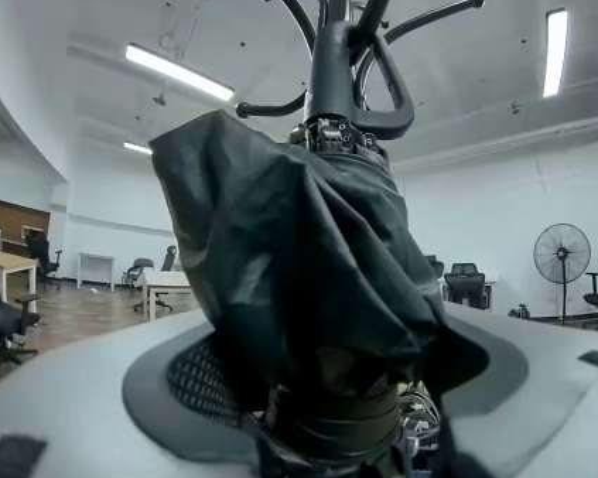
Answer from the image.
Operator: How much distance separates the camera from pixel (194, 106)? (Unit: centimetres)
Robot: The depth is 319.7 cm.
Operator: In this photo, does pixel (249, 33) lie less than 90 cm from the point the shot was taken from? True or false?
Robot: false
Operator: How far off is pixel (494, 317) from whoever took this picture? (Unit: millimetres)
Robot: About 68 mm from the camera.
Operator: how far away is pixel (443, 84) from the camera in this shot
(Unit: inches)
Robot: The depth is 89.4 in.
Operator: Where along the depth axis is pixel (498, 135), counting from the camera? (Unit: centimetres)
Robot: It's 229.1 cm away.
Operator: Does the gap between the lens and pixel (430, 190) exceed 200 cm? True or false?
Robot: true
